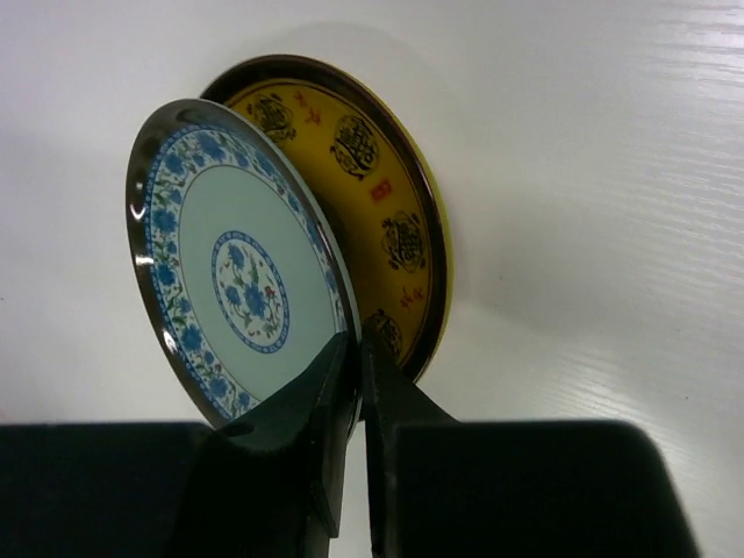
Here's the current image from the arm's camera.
How far does the yellow plate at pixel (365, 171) sit from the gripper fingertips? I need it in millimetres. Digits only.
62

